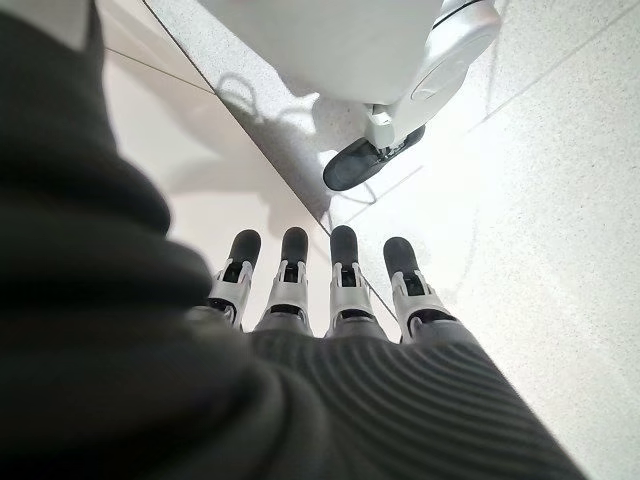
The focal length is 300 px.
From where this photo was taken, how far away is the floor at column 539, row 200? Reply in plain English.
Depth: 0.465 meters.

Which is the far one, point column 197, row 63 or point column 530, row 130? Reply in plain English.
I'd go with point column 197, row 63.

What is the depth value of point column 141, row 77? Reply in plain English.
I'd say 0.313 meters.

